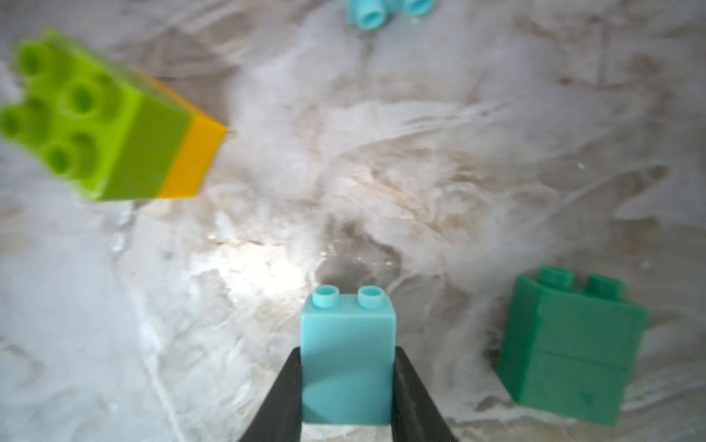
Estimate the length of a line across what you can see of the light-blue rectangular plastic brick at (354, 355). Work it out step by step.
True span ≈ 3.1 cm
Edge pixels: (301, 354), (394, 356)
Span in pixels = √((394 − 301)² + (356 − 354)²) = 93 px
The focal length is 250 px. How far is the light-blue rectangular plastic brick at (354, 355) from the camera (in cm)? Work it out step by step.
Distance from the camera = focal length × true span ÷ span in pixels = 250 × 3.1 ÷ 93 = 8.3 cm
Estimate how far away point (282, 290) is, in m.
0.105
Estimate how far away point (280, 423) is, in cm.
6.2
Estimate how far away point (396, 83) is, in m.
0.092
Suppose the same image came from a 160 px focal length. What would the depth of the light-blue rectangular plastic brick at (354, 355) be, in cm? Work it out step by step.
Distance from the camera = focal length × true span ÷ span in pixels = 160 × 3.1 ÷ 93 = 5.3 cm
